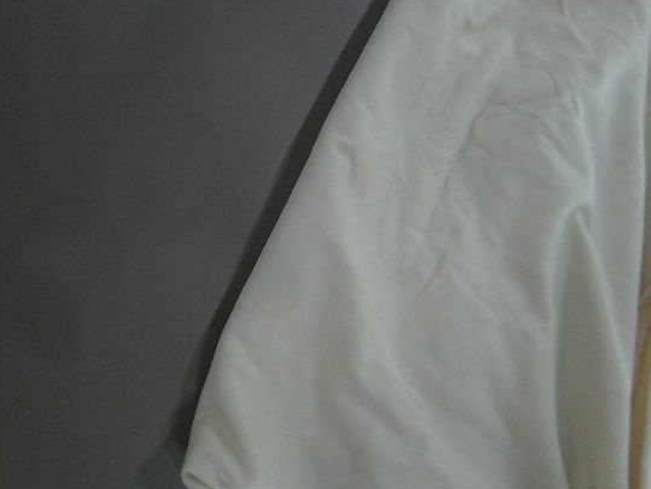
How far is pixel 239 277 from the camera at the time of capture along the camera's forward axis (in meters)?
0.227

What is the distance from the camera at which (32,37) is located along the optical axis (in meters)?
0.191

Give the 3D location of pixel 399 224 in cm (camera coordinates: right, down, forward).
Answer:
(3.4, -0.9, 25.3)

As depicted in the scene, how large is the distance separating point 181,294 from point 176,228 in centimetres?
2.6

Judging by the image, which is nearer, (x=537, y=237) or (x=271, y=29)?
(x=271, y=29)

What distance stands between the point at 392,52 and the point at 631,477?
0.263 metres

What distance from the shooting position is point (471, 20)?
27.3cm

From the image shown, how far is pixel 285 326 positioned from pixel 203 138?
0.083 meters

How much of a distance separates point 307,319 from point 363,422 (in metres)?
0.052

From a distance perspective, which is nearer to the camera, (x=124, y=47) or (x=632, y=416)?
(x=124, y=47)

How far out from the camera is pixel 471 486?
0.267 m

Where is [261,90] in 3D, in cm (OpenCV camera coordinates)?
(-2.6, -6.3, 22.9)

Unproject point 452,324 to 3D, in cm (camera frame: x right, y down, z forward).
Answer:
(6.0, 3.8, 26.4)

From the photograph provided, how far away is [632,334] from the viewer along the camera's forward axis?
32.1 centimetres

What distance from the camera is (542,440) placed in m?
0.290

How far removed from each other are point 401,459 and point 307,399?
53mm

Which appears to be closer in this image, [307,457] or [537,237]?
[307,457]

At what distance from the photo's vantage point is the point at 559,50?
0.298 metres

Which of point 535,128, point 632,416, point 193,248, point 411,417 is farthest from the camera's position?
point 632,416

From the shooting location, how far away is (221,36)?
0.220 metres

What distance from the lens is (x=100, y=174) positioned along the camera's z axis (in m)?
0.203

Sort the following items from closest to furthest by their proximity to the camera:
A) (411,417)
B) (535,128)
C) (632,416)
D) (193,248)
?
(193,248) → (411,417) → (535,128) → (632,416)

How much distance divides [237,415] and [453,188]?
0.143 m
